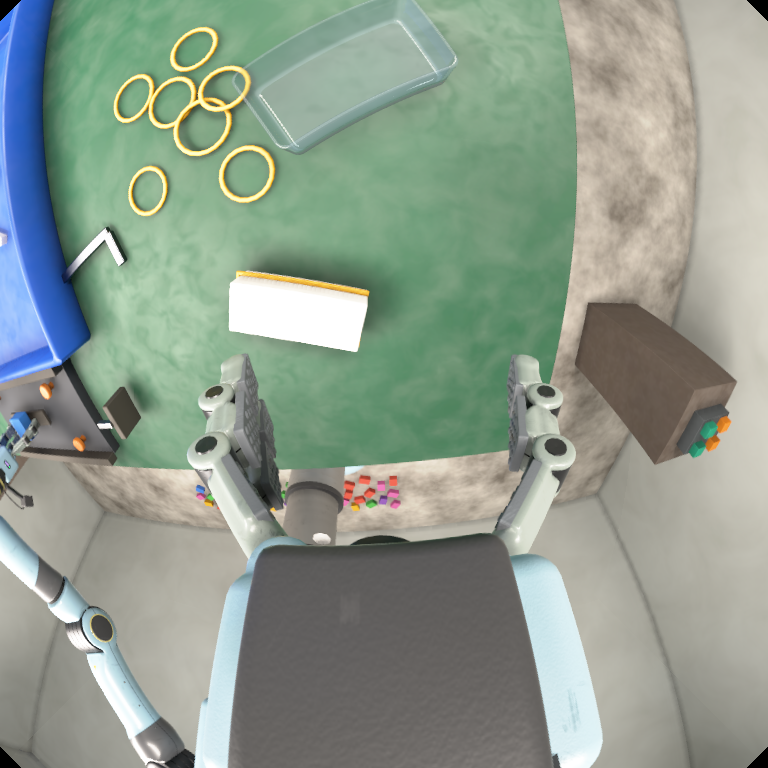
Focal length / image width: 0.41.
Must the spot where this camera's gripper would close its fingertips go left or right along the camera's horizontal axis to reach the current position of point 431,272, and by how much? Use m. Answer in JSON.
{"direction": "right", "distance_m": 0.048}

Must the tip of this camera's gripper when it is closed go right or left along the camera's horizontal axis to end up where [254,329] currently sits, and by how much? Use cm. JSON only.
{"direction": "left", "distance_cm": 12.4}

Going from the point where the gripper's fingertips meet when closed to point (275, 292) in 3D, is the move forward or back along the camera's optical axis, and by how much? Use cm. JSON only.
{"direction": "forward", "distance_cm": 12.0}

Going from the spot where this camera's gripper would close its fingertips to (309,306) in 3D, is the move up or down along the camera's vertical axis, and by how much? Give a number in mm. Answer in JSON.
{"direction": "up", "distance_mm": 69}

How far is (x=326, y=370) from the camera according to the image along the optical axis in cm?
36.8

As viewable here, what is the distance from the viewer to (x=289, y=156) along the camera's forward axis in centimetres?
23.3

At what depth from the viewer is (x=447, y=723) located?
0.02 m

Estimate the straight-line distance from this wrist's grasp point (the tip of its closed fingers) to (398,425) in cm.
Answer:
28.1

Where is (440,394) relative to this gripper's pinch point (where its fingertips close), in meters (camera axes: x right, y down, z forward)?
(0.071, 0.014, 0.248)

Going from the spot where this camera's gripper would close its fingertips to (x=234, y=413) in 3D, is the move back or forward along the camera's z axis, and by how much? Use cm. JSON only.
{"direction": "back", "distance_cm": 4.8}

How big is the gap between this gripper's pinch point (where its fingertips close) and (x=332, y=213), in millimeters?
207

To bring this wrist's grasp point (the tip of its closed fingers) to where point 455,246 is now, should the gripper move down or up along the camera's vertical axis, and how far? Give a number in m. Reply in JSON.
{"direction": "up", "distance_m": 0.135}

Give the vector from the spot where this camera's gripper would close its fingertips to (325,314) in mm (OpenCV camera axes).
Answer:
(-53, -62, 135)

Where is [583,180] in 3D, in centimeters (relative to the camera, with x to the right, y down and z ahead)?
(70.9, -72.4, 81.2)

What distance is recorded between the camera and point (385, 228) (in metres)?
0.28

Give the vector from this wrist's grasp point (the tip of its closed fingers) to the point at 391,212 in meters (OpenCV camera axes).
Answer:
(0.007, -0.160, 0.125)

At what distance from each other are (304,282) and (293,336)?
52mm

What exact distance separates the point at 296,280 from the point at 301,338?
2.19 inches

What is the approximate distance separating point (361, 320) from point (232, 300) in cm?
12.4

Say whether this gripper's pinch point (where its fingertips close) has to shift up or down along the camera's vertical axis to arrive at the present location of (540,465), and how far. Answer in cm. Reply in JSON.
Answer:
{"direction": "down", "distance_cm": 2.6}
